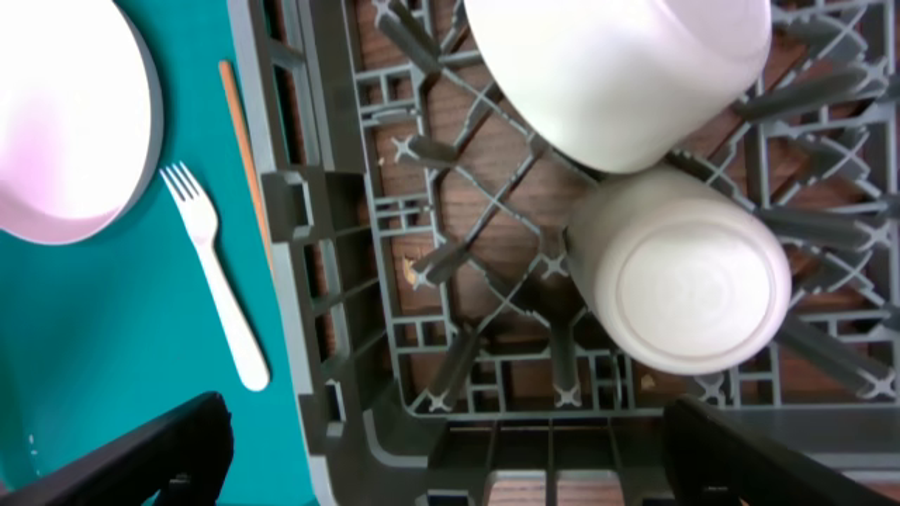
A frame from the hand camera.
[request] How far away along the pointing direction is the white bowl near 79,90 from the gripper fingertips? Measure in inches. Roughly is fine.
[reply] 10 inches.
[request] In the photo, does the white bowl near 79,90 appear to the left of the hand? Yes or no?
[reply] Yes.
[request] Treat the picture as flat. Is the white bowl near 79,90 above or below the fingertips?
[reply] Above.
